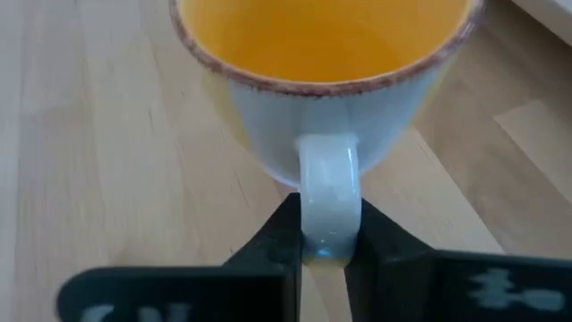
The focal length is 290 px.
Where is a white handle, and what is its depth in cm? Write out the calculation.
Position in the image: (331, 193)
Opposite edges: (327, 134), (334, 263)
Apparent size = √((334 - 327)² + (263 - 134)²) = 129 px
Real size ≈ 3.6 cm
Depth = focal length · real size / apparent size = 290 · 3.6 / 129 = 8.1 cm
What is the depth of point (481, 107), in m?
0.186
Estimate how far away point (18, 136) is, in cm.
18.9
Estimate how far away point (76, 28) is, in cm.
23.6
